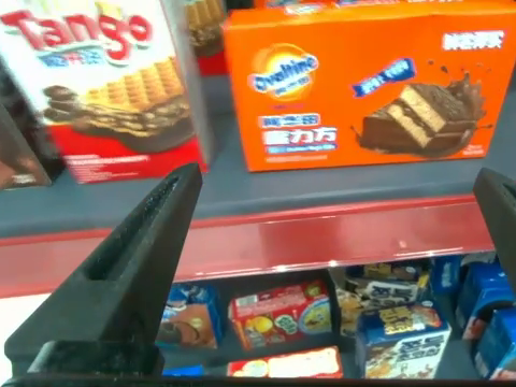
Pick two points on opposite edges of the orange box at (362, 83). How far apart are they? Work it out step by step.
Physical size ≈ 17.1 cm
Endpoints: (233, 91), (511, 74)
Apparent size = sqrt((511 - 233)^2 + (91 - 74)^2) = 279 px
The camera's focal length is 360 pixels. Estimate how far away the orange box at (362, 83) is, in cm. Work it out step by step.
Distance = focal length * physical size / apparent size = 360 * 17.1 / 279 = 22.1 cm
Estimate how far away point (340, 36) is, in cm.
19.9
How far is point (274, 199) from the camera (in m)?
0.235
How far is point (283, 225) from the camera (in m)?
0.225
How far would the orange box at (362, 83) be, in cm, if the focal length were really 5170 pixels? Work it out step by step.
Distance = focal length * physical size / apparent size = 5170 * 17.1 / 279 = 316.9 cm
